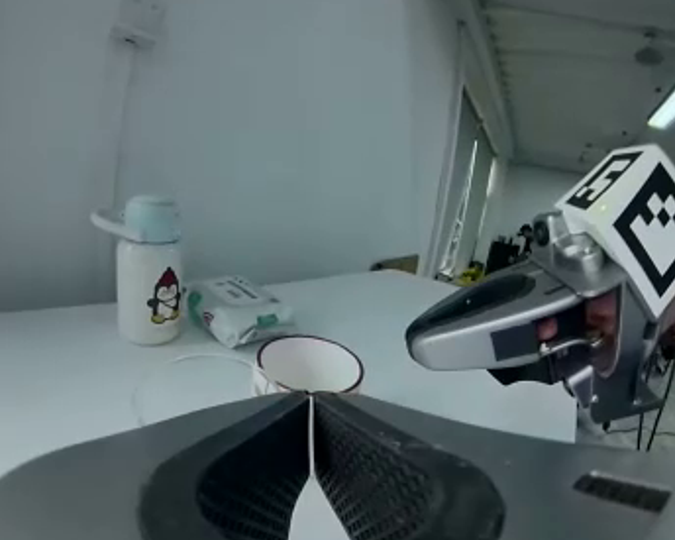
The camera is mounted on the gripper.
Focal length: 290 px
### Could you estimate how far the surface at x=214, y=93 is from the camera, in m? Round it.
around 0.53 m

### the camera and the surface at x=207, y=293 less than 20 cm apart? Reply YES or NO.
NO

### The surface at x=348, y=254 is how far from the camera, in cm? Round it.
around 112 cm

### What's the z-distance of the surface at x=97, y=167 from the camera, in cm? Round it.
around 39 cm

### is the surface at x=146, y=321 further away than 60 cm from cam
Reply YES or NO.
NO

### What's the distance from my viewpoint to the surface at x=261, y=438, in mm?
around 80 mm

